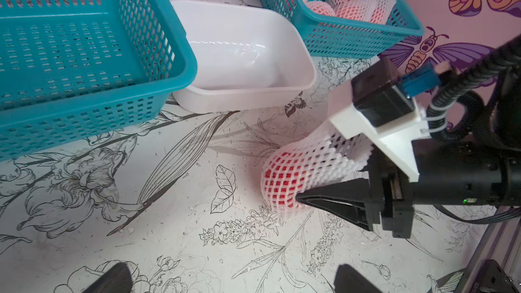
what's the in-plane offset to the white tub at (253, 57) from the tool tip's line
A: 38 millimeters right, 67 millimeters up
B: 38 millimeters right, 67 millimeters down
C: 38 millimeters left, 67 millimeters down
D: 38 millimeters left, 67 millimeters up
A

Tell me the horizontal and vertical moves to align the end effector with the teal basket at (70, 56).
A: 227 millimeters right, 74 millimeters down
B: 227 millimeters left, 74 millimeters down
C: 227 millimeters left, 74 millimeters up
D: 227 millimeters right, 74 millimeters up
C

Quick check: fingertips to the white tub at (253, 57), along the approach axis, how far?
A: 379 millimeters
B: 649 millimeters
A

